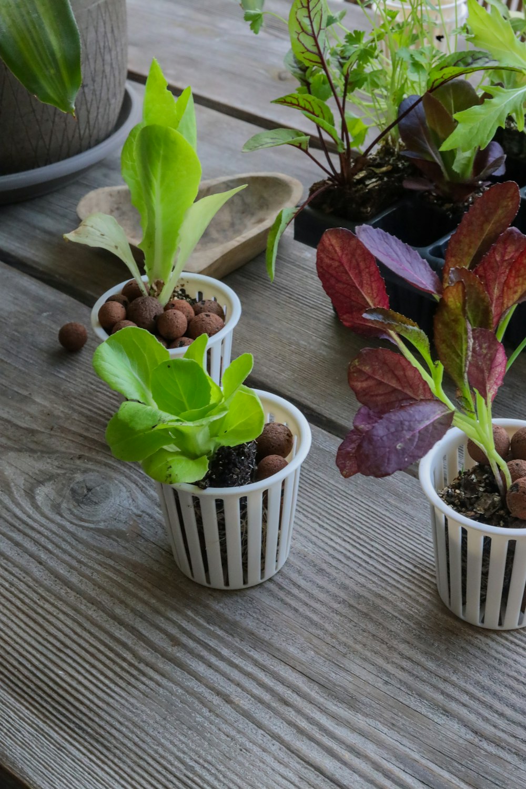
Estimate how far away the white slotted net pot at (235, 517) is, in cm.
57.7
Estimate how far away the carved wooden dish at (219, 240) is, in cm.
74.8
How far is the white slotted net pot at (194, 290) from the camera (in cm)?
65.2
